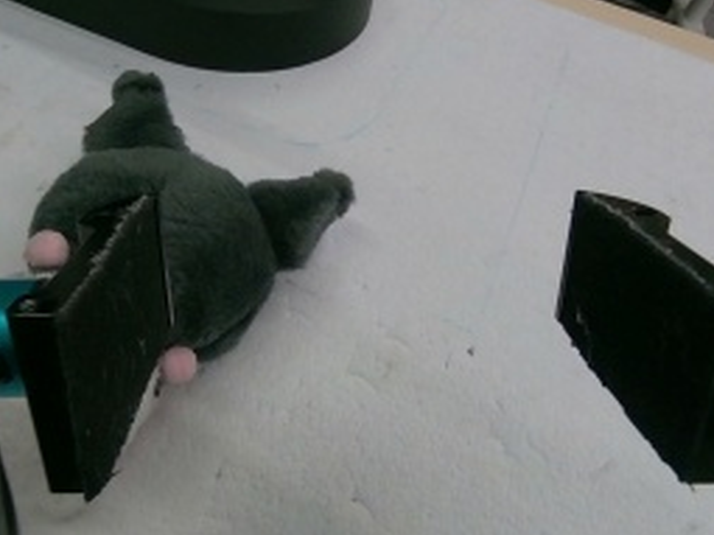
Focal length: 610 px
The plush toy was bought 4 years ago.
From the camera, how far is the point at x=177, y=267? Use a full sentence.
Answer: From where the picture was taken, the point at x=177, y=267 is about 14.7cm away.
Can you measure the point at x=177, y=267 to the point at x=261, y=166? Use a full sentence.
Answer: The 3D distance between the point at x=177, y=267 and the point at x=261, y=166 comes to 10.1cm.
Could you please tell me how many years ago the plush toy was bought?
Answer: 4 years ago
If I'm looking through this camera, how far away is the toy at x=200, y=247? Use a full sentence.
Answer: The toy at x=200, y=247 has a depth from the camera of 15.2cm.
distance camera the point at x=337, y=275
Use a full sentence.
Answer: Relative to the camera, the point at x=337, y=275 sits at a depth of 21.3cm.
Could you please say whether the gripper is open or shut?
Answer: It is open.
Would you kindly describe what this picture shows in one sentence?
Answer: A dark grey-green plush toy with two pointed ears lies on a white surface, partly hidden behind one of the two black gripper fingers, with a dark rounded object at the top edge.
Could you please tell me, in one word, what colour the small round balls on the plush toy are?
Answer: Pink
